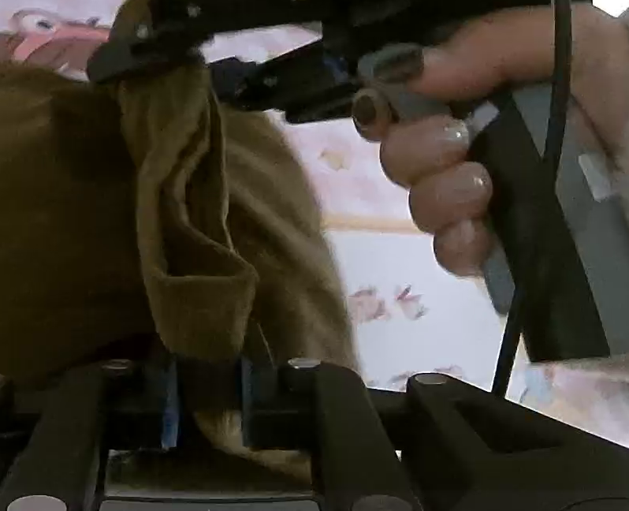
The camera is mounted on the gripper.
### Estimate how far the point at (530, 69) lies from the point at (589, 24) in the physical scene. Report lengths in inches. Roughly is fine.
The distance is about 1in.

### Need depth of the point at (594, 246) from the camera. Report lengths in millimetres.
Maybe 133mm.

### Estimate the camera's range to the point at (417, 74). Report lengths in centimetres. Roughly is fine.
15cm.

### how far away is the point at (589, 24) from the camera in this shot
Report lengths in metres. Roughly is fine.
It's roughly 0.14m from the lens.

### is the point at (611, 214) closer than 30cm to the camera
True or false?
True

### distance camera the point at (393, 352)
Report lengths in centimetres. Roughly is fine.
34cm or so.

